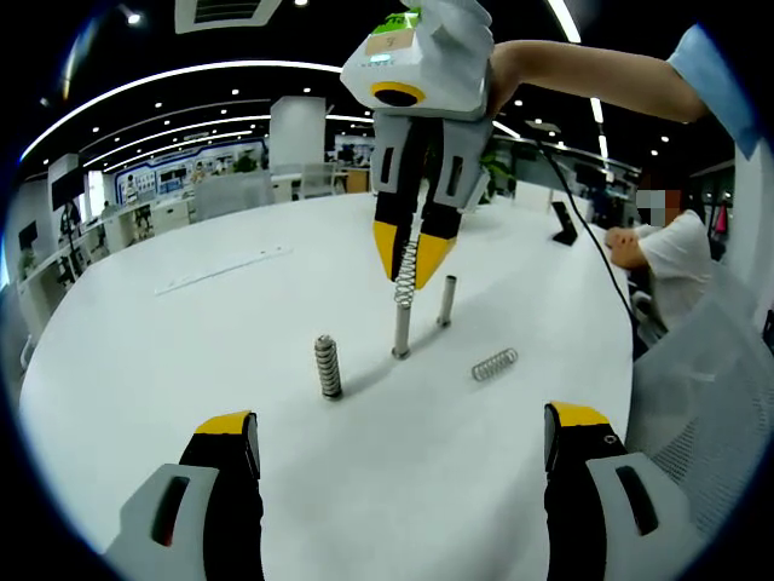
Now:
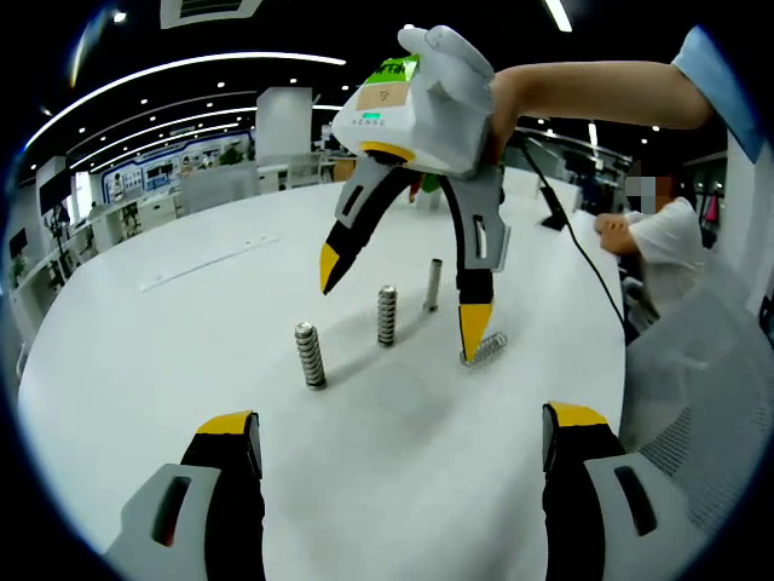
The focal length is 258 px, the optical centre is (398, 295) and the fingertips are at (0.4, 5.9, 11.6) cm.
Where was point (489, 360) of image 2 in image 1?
[500, 374]
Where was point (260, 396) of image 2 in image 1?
[275, 405]
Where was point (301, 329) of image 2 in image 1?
[321, 342]
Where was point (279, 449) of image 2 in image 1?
[293, 457]
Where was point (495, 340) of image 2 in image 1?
[506, 356]
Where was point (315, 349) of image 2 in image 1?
[333, 361]
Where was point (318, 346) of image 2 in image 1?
[336, 359]
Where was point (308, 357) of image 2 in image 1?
[327, 369]
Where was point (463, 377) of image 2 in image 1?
[474, 390]
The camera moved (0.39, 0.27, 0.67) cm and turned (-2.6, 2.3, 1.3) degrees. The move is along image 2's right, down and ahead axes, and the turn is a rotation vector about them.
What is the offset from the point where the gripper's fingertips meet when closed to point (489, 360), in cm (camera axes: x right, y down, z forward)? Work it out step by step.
Match in image 1: (500, 374)
Lens distortion: small
Corrected for the turn = (500, 374) rotated by (2.6, -2.3, -1.3) degrees = (489, 358)
Parallax in y = 358 - 360 = -2 px, too small to triangulate
Estimated depth ~ 22.6 cm
Right of the camera ~ 8.6 cm
Down from the camera ~ 6.1 cm
Offset = (right, down, depth) - fingertips = (8.6, 6.1, 22.6) - (0.4, 5.9, 11.6) = (8.2, 0.2, 11.0) cm
Between the fingers? no
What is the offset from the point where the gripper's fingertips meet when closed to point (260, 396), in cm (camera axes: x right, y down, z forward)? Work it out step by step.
Match in image 1: (275, 405)
Lens distortion: too large to triangulate
Estimated depth ~ 17.3 cm
Right of the camera ~ -11.0 cm
Down from the camera ~ 8.1 cm
Offset = (right, down, depth) - fingertips = (-11.0, 8.1, 17.3) - (0.4, 5.9, 11.6) = (-11.4, 2.2, 5.7) cm
Between the fingers? no
